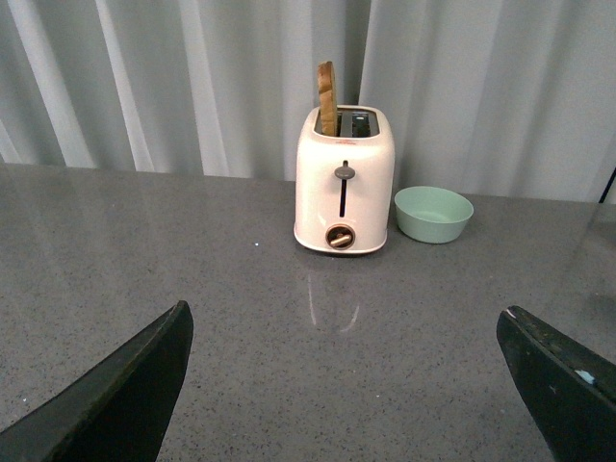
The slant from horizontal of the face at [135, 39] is 88 deg.
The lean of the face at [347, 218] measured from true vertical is 2 deg.
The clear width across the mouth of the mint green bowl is 12.4cm.
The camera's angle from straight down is 59 deg.
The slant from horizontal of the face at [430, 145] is 86 deg.
